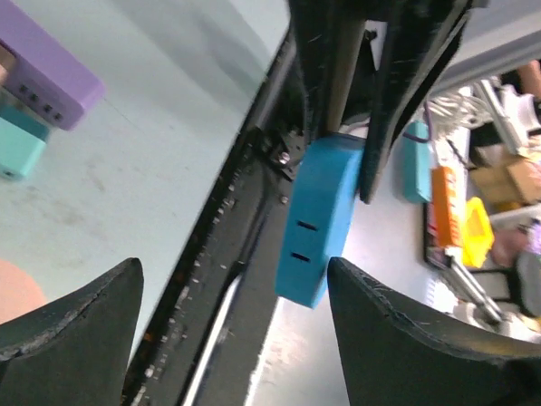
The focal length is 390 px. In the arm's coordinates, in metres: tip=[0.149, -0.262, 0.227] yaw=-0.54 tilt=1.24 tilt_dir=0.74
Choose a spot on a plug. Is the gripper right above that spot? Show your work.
Plug: at (10, 290)
Where the gripper would land: (66, 294)
Offset right in the image ≈ -0.045 m
Offset up in the image ≈ -0.001 m
Image right, in the arm's axes = (cos(yaw), sin(yaw)) = (cos(-0.54), sin(-0.54)) = (0.858, -0.514)
Image up, in the arm's axes = (-sin(yaw), cos(yaw)) = (0.514, 0.858)
Move = offset right · image right + offset up · image up = -0.045 · (0.858, -0.514) + (-0.001) · (0.514, 0.858) = (-0.039, 0.022) m
New position = tip + move = (0.149, -0.262) + (-0.039, 0.022) = (0.110, -0.240) m
Distance to move = √((-0.039)² + 0.022²) = 0.045 m
Lined up (within 0.02 m)? 0.045 ≥ 0.02, so no
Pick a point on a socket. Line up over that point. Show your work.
Socket: at (55, 85)
Where the gripper would land: (66, 294)
Offset right in the image ≈ -0.038 m
Offset up in the image ≈ 0.147 m
Image right, in the arm's axes = (cos(yaw), sin(yaw)) = (cos(-0.54), sin(-0.54)) = (0.858, -0.514)
Image up, in the arm's axes = (-sin(yaw), cos(yaw)) = (0.514, 0.858)
Move = offset right · image right + offset up · image up = -0.038 · (0.858, -0.514) + 0.147 · (0.514, 0.858) = (0.043, 0.146) m
New position = tip + move = (0.149, -0.262) + (0.043, 0.146) = (0.192, -0.116) m
Distance to move = √(0.043² + 0.146²) = 0.152 m
Already lined up (within 0.02 m)? 0.152 ≥ 0.02, so no
